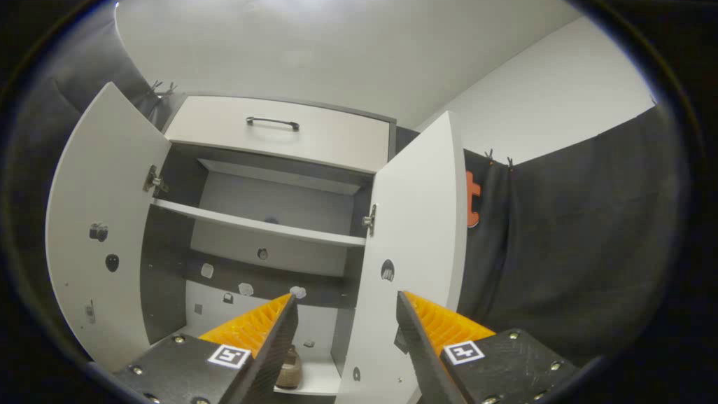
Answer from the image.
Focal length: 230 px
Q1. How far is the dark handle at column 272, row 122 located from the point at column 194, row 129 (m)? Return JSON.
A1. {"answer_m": 0.179}

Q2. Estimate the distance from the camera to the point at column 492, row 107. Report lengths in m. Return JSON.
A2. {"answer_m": 1.410}

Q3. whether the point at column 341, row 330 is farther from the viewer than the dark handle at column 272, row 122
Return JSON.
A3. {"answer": true}

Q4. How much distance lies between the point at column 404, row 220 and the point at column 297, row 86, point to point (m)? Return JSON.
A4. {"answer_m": 2.320}

